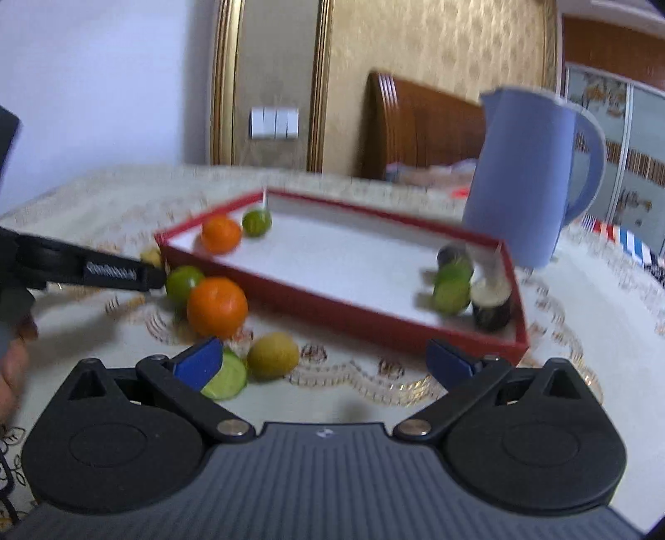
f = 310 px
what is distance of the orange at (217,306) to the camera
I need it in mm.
193 millimeters

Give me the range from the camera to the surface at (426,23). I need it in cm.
110.4 centimeters

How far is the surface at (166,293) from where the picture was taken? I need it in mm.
227 millimeters

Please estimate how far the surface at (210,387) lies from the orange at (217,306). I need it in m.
0.056 meters

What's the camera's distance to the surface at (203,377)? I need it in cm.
10.6 centimeters

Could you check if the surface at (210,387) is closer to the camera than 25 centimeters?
yes

